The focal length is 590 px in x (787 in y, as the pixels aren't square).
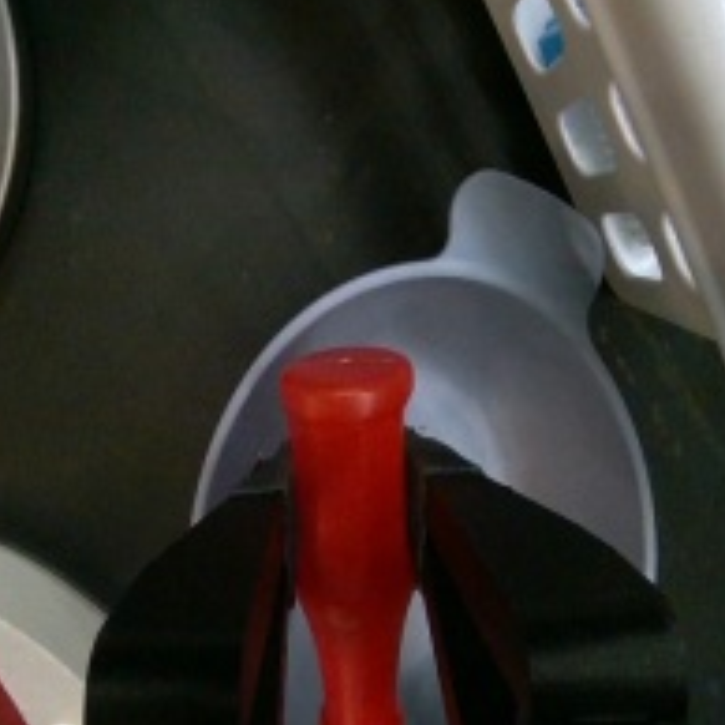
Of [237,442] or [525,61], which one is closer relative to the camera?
[237,442]

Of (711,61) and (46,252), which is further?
(46,252)

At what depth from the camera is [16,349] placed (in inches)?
7.44

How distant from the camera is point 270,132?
0.640ft

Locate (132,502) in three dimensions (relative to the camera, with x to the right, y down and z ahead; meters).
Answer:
(-0.079, 0.036, 0.195)

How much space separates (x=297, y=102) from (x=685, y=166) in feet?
0.424

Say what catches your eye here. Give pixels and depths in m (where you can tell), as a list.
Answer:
- ketchup (345, 554)
- pale blue bowl (457, 386): 0.198 m
- basket (682, 69): 0.090 m

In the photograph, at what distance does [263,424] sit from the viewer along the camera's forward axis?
0.167m

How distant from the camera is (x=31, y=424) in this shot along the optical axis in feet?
0.625

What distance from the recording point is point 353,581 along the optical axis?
0.112 m

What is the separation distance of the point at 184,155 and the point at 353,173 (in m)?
0.056

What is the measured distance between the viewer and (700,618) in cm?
21.4

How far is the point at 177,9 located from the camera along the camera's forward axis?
0.626 ft

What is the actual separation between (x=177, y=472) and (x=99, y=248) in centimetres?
6.2

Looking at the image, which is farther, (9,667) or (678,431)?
(678,431)

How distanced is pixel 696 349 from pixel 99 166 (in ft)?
0.686

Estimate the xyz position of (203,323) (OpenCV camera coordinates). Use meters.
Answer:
(-0.054, -0.010, 0.195)

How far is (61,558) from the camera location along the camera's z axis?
193mm
